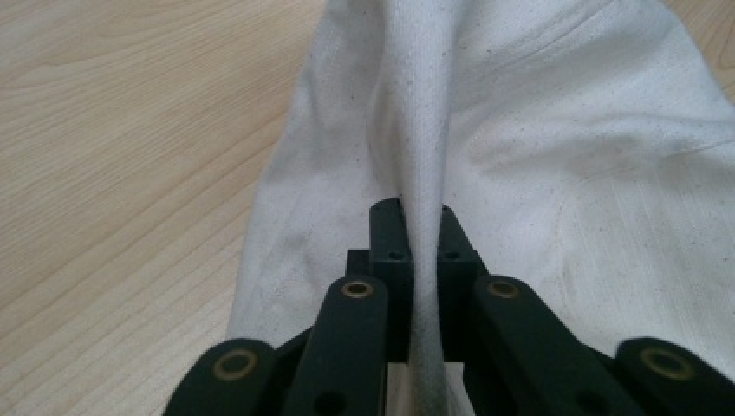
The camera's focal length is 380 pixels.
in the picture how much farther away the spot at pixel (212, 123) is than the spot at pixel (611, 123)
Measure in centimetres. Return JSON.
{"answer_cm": 4.8}
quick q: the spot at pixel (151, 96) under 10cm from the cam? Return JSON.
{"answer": false}
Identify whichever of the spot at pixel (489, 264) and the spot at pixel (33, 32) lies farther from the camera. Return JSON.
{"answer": "spot at pixel (33, 32)"}
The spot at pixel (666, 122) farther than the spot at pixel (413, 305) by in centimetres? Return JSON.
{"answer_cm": 4.9}
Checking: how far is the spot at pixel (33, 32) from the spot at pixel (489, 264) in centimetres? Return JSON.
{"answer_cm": 25.7}
